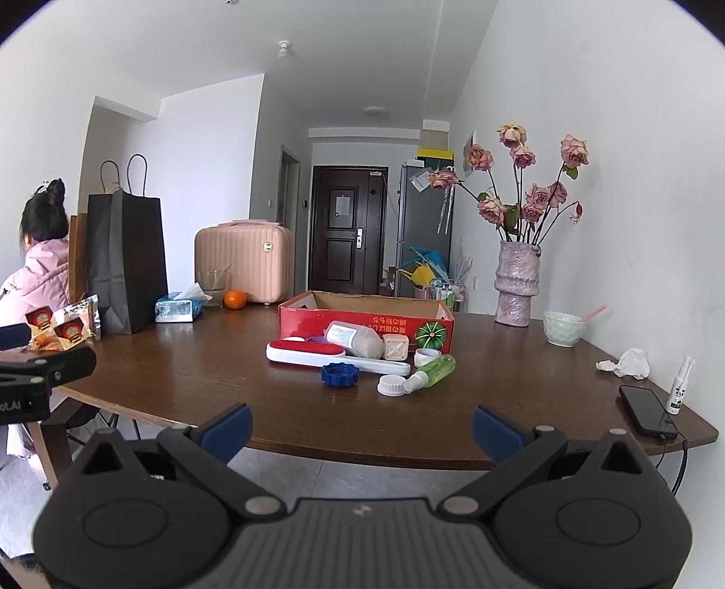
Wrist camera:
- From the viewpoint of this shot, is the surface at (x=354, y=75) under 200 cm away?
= Nope
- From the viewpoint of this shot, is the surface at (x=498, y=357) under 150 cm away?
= Yep
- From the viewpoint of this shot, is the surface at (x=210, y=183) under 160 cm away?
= Nope
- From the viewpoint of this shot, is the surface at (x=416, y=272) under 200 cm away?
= Nope
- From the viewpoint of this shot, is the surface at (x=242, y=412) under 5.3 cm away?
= Nope
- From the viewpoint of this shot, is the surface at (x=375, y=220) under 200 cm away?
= Nope
